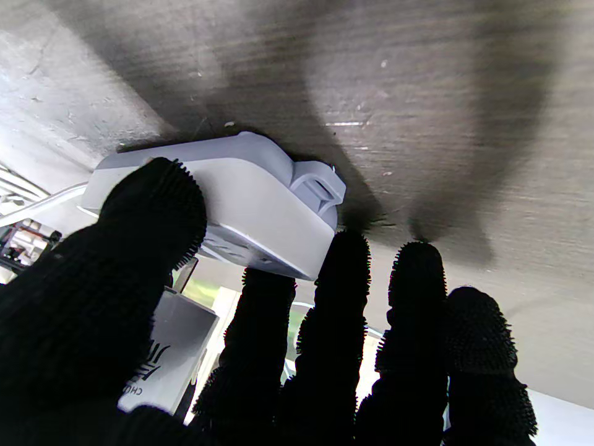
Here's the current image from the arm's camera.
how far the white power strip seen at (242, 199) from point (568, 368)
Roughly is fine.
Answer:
10 inches
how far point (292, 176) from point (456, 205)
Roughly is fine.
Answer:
2 inches
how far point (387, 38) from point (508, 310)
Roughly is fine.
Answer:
6 inches
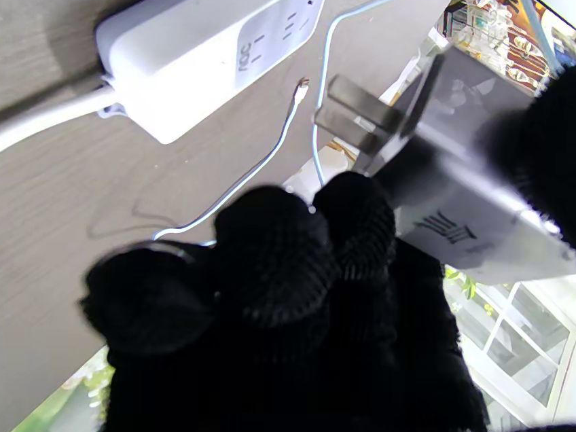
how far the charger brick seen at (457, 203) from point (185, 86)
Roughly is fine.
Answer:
5 inches
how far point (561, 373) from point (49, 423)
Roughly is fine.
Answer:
33 inches
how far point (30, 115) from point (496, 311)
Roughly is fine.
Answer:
31 inches
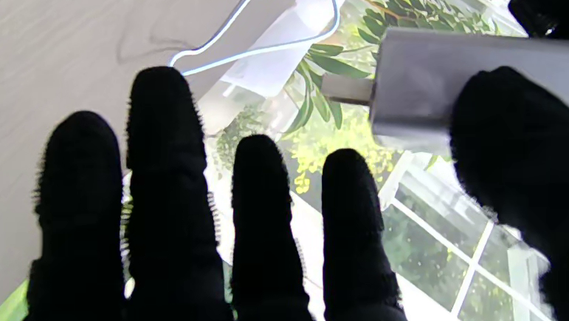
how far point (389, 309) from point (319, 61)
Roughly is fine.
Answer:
23 inches
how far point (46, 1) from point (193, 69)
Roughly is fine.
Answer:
10 inches
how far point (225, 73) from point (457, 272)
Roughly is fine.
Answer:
18 inches
